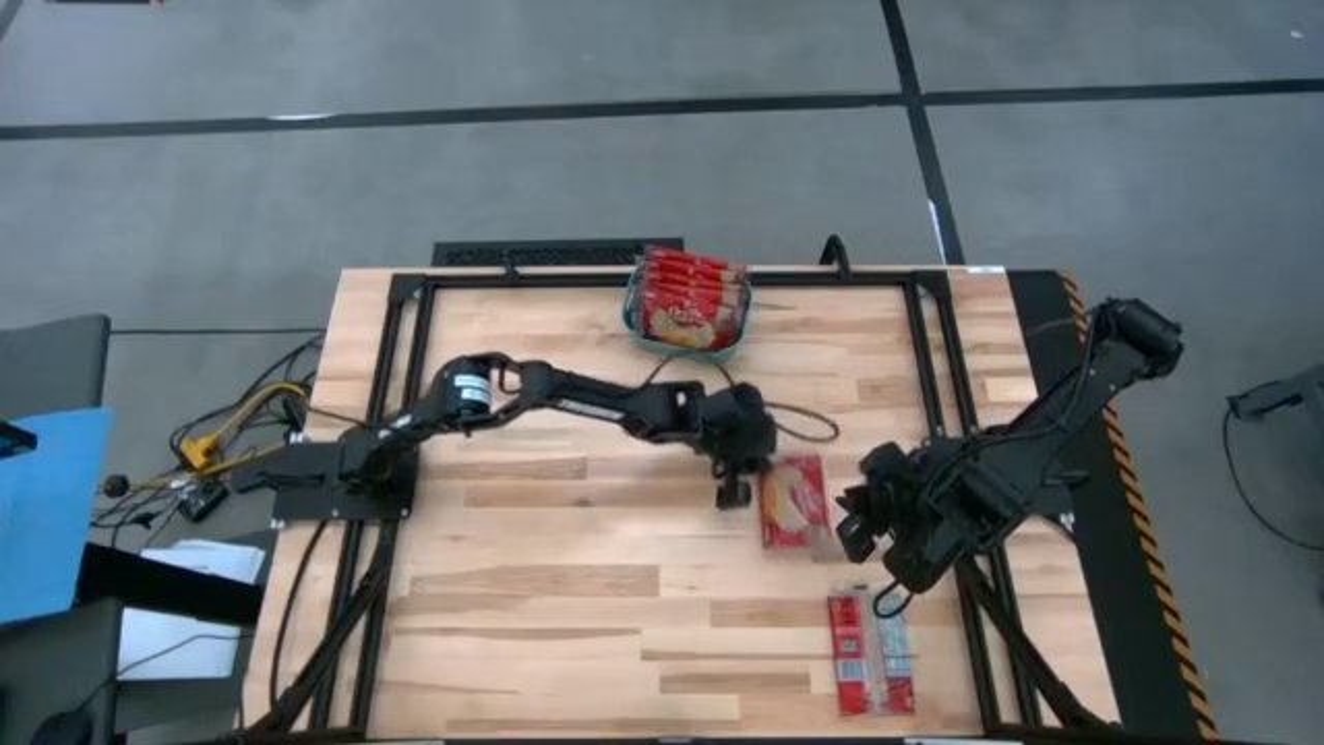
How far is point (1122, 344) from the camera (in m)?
0.68
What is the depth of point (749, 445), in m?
0.94
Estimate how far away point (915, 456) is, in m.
0.86
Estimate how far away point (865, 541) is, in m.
0.80
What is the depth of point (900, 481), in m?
0.80
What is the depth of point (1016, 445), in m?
0.69
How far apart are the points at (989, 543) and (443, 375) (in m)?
0.64
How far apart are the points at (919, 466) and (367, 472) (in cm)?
73.5
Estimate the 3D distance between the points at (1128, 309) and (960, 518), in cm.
29.7
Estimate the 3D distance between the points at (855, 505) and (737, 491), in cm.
17.6
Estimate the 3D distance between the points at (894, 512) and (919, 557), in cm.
11.4
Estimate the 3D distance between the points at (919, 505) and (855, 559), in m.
0.10
